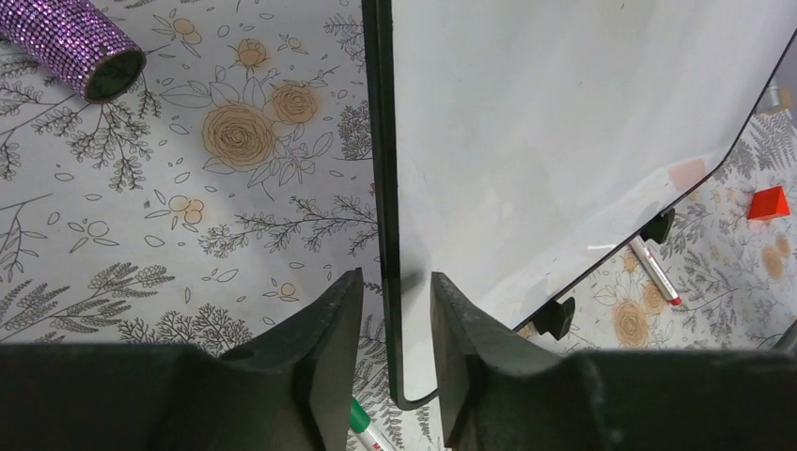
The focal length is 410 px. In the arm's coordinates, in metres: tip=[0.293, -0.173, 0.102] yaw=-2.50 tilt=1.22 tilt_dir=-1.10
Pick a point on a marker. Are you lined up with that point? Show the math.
Marker: pixel (640, 249)
Spot straight below the gripper: (394, 280)
Error right in the picture ≈ 0.268 m
Error up in the picture ≈ 0.062 m
Picture right, in the arm's axes = (cos(yaw), sin(yaw)) = (cos(-2.50), sin(-2.50)) = (-0.801, -0.598)
Picture up, in the arm's axes = (-sin(yaw), cos(yaw)) = (0.598, -0.801)
Move = error right × picture right + error up × picture up = 0.268 × (-0.801, -0.598) + 0.062 × (0.598, -0.801) = (-0.178, -0.210) m
Target = tip + move = (0.293, -0.173) + (-0.178, -0.210) = (0.115, -0.383) m
Length of the move = √((-0.178)² + (-0.210)²) = 0.275 m
Lined up (within 0.02 m)? 0.275 ≥ 0.02, so no
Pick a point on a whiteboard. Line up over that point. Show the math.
Whiteboard: pixel (573, 102)
Spot straight below the gripper: (394, 280)
Error right in the picture ≈ 0.061 m
Error up in the picture ≈ 0.070 m
Picture right, in the arm's axes = (cos(yaw), sin(yaw)) = (cos(-2.50), sin(-2.50)) = (-0.801, -0.598)
Picture up, in the arm's axes = (-sin(yaw), cos(yaw)) = (0.598, -0.801)
Move = error right × picture right + error up × picture up = 0.061 × (-0.801, -0.598) + 0.070 × (0.598, -0.801) = (-0.007, -0.093) m
Target = tip + move = (0.293, -0.173) + (-0.007, -0.093) = (0.286, -0.266) m
Length of the move = √((-0.007)² + (-0.093)²) = 0.093 m
Already lined up (within 0.02 m)? 0.093 ≥ 0.02, so no
